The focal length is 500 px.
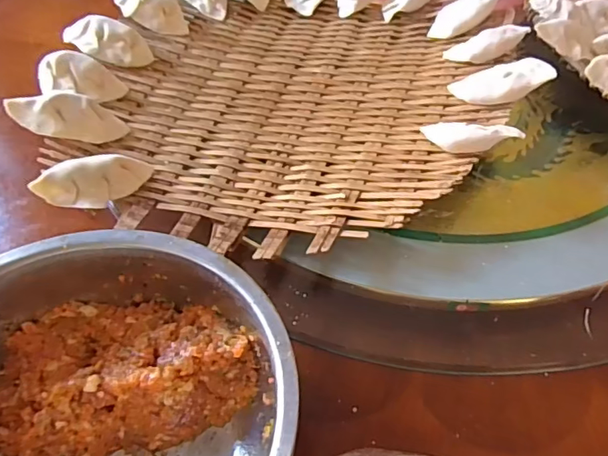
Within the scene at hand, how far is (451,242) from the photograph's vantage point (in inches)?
14.44

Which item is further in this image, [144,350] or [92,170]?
[92,170]

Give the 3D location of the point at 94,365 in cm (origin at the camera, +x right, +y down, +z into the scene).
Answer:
(-13.1, 8.9, 32.9)

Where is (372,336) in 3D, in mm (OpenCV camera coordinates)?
(52, 81, 363)

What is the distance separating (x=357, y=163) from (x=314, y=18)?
0.724ft

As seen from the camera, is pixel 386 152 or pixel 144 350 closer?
pixel 144 350

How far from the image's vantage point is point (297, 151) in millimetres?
424

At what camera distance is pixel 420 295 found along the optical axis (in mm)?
345

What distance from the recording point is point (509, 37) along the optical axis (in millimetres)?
444

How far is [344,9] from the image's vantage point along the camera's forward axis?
550 mm

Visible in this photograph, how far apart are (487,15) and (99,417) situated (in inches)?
18.50

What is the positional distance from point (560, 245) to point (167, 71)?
37.2 centimetres

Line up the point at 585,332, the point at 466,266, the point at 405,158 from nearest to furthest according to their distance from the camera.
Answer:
the point at 585,332, the point at 466,266, the point at 405,158

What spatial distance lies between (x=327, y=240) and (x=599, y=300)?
19.2cm

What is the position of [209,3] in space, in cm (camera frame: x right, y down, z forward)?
(-9.0, -22.1, 55.2)

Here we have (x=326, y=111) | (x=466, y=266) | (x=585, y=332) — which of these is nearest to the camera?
(x=585, y=332)

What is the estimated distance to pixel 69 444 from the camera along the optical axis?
1.031 ft

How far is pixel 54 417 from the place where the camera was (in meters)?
0.309

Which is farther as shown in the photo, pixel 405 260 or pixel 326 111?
pixel 326 111

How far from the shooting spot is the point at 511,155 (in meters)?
0.427

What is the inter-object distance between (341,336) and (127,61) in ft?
1.025

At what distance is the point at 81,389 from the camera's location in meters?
0.317

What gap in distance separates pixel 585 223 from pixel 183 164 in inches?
12.52
